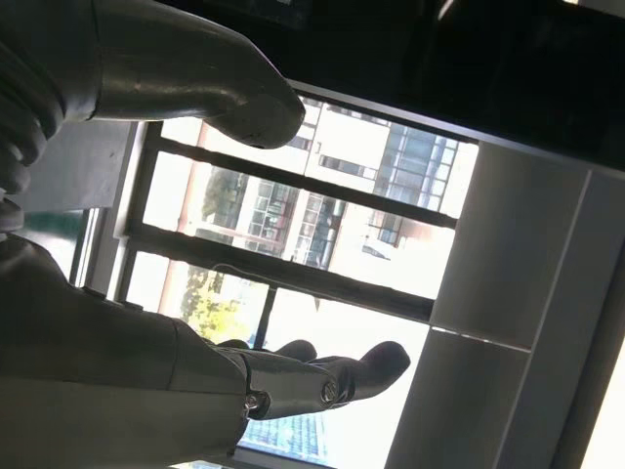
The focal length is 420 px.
Operator: the depth at the spot at pixel (x=533, y=362)?
Robot: 1.64 meters
Operator: Find the real distance, not the image one, between the spot at pixel (x=520, y=42) and the spot at pixel (x=418, y=271).
Robot: 1.50 meters
Operator: does the spot at pixel (x=421, y=269) sit closer to the lens than the spot at pixel (x=520, y=42) does
(yes/no)
Robot: no
